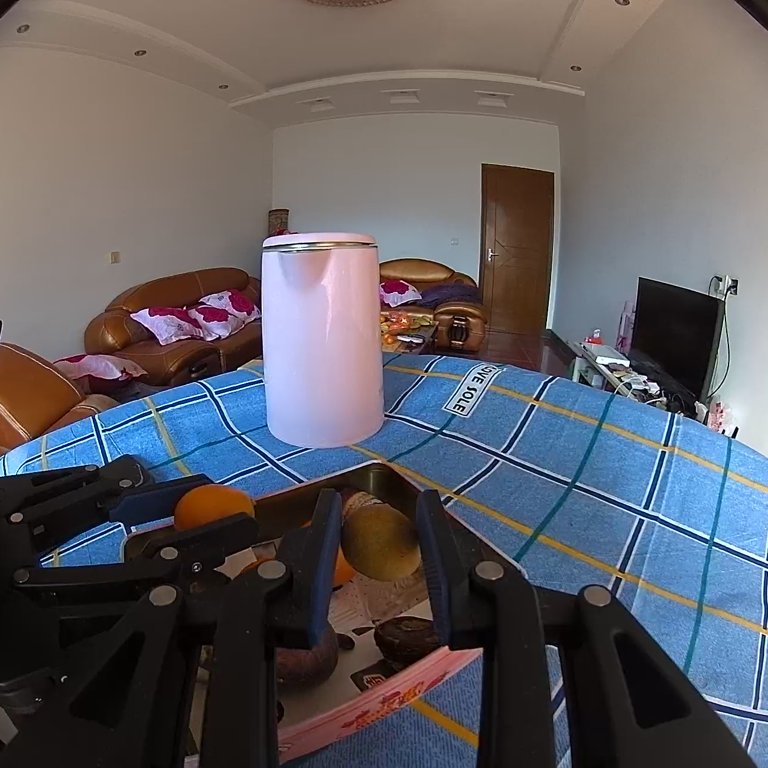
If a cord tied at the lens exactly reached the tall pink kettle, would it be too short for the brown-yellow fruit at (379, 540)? no
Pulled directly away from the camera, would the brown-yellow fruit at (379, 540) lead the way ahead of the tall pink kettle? no
